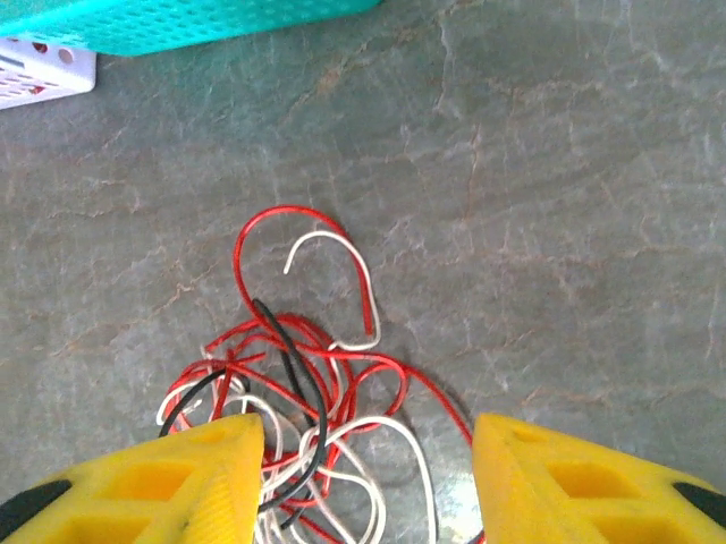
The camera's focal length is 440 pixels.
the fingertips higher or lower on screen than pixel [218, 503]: higher
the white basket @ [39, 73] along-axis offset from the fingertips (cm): 22.9
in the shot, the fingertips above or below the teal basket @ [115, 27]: below
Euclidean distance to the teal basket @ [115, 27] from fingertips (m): 0.234
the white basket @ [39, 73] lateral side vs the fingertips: left
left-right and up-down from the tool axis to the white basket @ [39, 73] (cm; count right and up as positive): (-20.4, 6.2)
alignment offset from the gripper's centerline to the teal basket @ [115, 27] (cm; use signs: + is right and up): (-12.5, 8.5)
